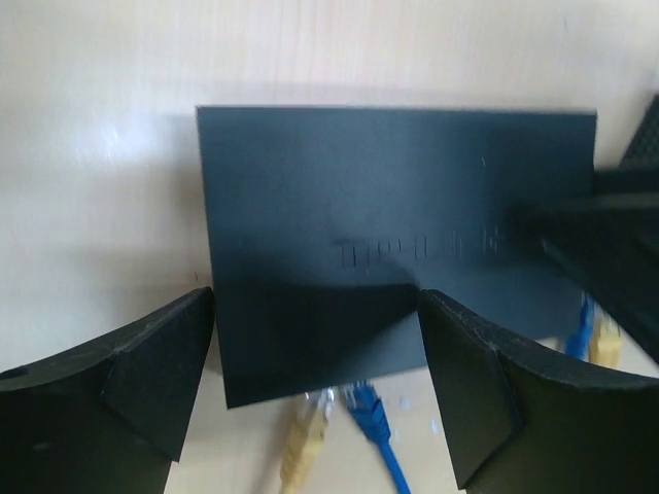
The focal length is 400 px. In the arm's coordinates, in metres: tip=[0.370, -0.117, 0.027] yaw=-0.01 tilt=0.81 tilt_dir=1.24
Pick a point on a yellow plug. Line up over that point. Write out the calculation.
Yellow plug: pixel (305, 439)
Going straight down, the gripper lands at: (316, 296)
Error right in the picture ≈ -0.003 m
Error up in the picture ≈ -0.059 m
Picture right, in the arm's axes = (cos(yaw), sin(yaw)) = (cos(-0.01), sin(-0.01)) = (1.000, -0.010)
Picture up, in the arm's axes = (-sin(yaw), cos(yaw)) = (0.010, 1.000)
Move = error right × picture right + error up × picture up = -0.003 × (1.000, -0.010) + (-0.059) × (0.010, 1.000) = (-0.004, -0.059) m
Target = tip + move = (0.370, -0.117) + (-0.004, -0.059) = (0.366, -0.176) m
Distance to move = √((-0.004)² + (-0.059)²) = 0.059 m
Already lined up (within 0.02 m)? 0.059 ≥ 0.02, so no
